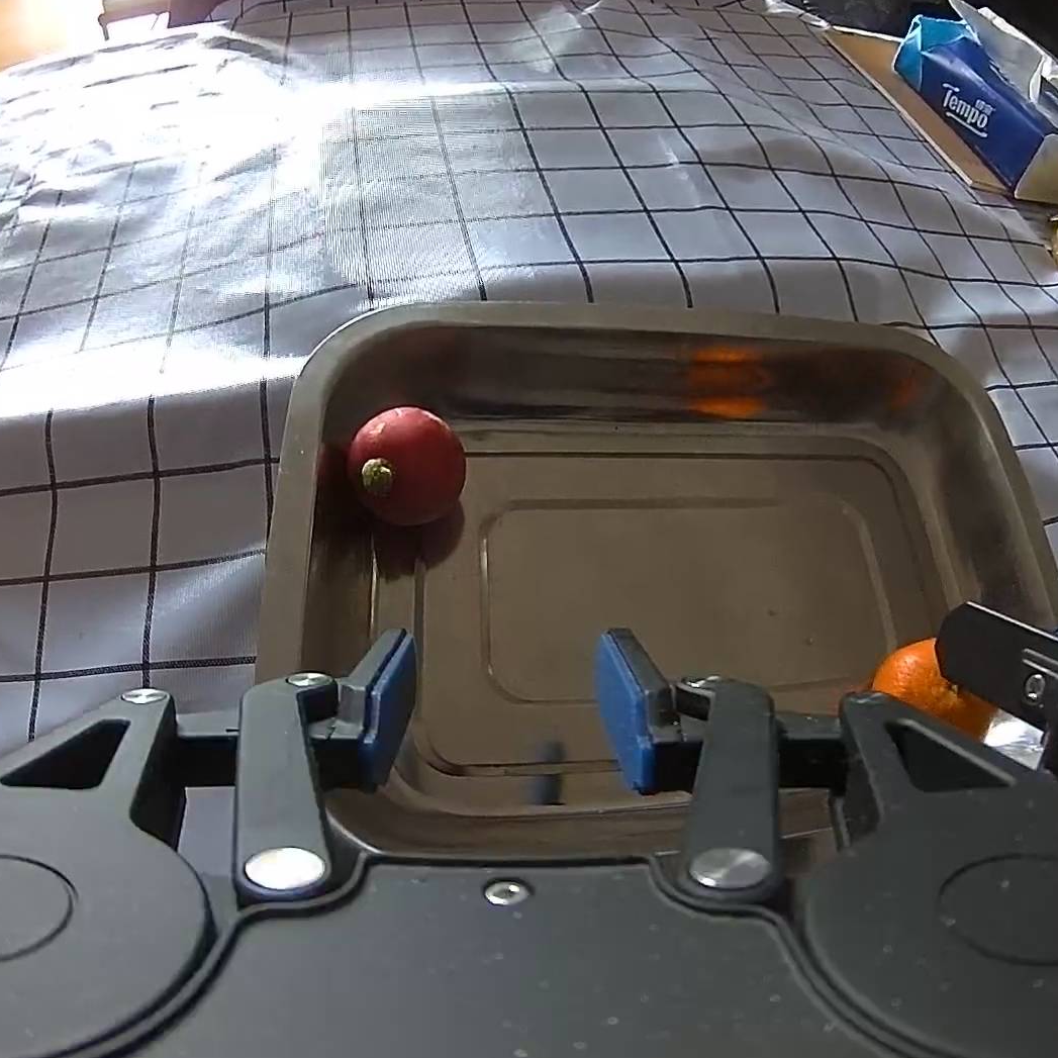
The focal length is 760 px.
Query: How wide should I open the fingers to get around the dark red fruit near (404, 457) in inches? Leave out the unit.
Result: 1.3
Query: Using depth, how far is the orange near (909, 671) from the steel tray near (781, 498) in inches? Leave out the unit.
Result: 3.1
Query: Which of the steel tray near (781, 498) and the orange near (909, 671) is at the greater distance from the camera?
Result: steel tray
